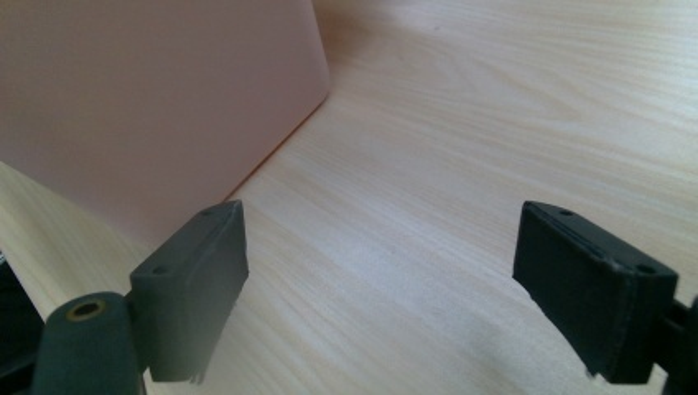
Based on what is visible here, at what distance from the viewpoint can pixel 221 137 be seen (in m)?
0.17

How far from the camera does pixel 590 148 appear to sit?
0.17 metres

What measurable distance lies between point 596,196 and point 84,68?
0.658 ft

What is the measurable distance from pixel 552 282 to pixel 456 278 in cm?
6.5

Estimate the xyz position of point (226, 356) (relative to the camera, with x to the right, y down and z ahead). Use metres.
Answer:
(-0.052, 0.068, 0.151)

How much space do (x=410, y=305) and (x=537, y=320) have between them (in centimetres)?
4.7

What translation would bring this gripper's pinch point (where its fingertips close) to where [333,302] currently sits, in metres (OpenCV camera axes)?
(-0.015, 0.039, 0.042)

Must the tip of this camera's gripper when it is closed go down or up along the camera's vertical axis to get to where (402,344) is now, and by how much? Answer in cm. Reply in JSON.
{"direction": "down", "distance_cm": 5.1}

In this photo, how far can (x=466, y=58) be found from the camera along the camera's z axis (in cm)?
21.6

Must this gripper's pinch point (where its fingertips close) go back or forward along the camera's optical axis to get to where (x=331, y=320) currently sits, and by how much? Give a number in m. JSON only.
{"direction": "forward", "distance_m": 0.038}

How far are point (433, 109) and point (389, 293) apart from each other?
107mm

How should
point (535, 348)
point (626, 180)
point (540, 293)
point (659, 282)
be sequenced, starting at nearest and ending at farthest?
point (659, 282)
point (540, 293)
point (535, 348)
point (626, 180)

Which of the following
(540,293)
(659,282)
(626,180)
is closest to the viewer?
(659,282)

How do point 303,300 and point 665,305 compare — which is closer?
point 665,305

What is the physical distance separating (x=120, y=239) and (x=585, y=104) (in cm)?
25.6

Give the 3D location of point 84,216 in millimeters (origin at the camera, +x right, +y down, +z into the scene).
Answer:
(-157, 12, 212)

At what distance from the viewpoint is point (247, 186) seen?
19.8 cm

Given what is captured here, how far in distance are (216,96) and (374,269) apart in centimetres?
10.3

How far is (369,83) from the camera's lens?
0.728ft

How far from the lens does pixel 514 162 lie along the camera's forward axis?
172 mm

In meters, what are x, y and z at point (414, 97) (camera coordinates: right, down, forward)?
(0.038, -0.058, 0.207)

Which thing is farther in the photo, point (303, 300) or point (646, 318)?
point (303, 300)

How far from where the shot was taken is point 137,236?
157mm

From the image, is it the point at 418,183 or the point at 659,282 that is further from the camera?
the point at 418,183

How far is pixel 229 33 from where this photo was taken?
5.77 inches

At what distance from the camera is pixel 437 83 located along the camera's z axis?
210mm

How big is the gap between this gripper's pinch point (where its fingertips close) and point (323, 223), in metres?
0.07
